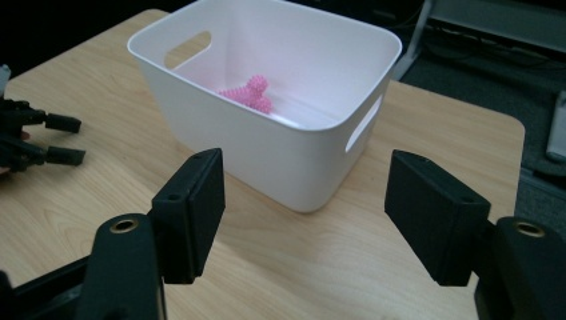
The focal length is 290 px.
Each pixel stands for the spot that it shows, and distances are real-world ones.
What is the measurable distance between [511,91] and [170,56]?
1.657 m

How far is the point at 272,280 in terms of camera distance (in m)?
0.291

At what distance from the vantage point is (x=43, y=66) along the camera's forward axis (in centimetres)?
55.3

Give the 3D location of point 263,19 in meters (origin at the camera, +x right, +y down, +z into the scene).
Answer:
(-0.025, -0.190, 0.390)

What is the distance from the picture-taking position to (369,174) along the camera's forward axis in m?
0.370

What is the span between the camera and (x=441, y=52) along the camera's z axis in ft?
5.566

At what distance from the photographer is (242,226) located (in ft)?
1.083

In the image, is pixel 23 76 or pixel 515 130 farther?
pixel 23 76

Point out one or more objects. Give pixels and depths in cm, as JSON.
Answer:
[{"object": "toy", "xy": [250, 94], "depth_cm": 40.5}]

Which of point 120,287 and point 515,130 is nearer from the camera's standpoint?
point 120,287

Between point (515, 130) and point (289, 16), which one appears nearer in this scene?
point (289, 16)

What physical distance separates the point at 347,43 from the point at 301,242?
23.6cm

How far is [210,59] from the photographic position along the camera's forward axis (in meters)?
0.421

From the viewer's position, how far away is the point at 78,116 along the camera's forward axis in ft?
1.500

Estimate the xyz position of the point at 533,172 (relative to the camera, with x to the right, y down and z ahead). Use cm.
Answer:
(99.9, 5.2, 114.6)

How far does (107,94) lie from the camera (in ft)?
1.613

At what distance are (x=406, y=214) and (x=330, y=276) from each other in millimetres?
228

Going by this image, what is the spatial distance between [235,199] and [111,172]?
0.581 feet
